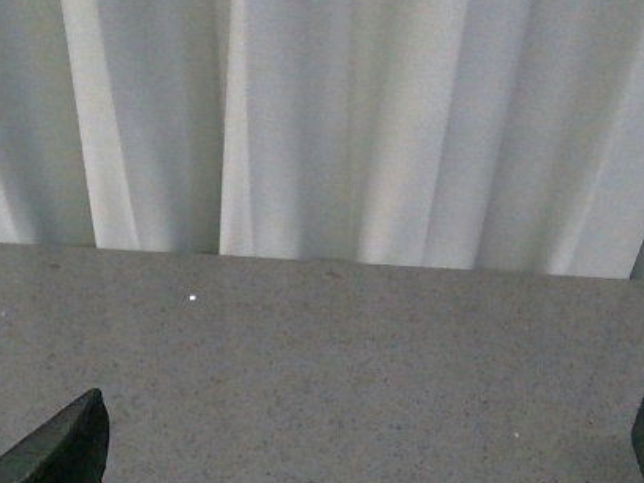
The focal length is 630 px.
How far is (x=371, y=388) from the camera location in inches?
19.62

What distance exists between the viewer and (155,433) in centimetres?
44.5

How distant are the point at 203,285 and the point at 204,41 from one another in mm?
230

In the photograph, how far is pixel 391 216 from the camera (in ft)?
2.091

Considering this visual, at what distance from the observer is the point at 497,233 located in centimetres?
66.5

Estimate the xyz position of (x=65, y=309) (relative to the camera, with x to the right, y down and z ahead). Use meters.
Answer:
(-0.237, 0.063, 0.573)

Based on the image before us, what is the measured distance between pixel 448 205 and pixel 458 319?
0.380 feet

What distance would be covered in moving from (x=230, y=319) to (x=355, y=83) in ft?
0.811

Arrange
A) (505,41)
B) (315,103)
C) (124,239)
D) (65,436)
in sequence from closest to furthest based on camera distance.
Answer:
(65,436) → (505,41) → (315,103) → (124,239)

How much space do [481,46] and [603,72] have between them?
114mm

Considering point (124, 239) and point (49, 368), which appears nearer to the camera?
point (49, 368)

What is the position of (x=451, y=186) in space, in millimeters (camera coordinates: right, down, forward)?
(125, -53, 619)

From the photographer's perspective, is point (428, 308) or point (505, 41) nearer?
point (505, 41)

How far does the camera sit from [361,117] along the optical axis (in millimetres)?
613

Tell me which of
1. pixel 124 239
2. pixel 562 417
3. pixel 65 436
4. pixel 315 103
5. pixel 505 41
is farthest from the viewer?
pixel 124 239

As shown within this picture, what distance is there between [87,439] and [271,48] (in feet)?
1.622

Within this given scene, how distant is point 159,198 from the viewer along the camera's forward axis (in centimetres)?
64.3

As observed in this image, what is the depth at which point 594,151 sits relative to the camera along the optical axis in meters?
0.594

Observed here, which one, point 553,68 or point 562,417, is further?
point 553,68

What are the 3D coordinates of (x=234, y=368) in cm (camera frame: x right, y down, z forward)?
(-7.1, 10.4, 51.2)

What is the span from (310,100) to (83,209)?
0.907 ft

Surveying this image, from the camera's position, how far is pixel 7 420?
44.7 cm

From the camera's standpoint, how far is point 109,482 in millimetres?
404
